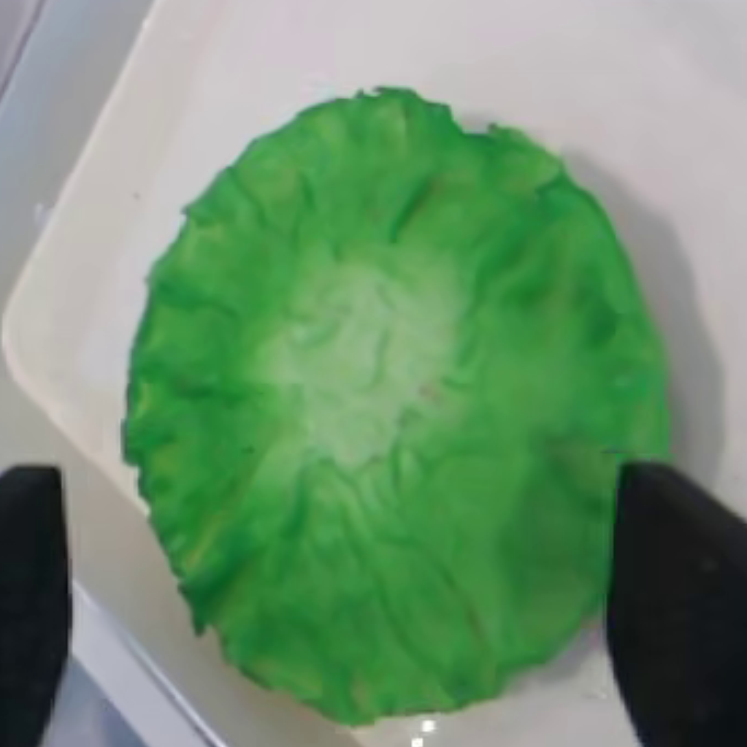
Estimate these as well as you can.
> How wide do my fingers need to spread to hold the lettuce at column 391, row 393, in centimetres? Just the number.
10.6
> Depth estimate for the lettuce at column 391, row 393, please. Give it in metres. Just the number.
0.198
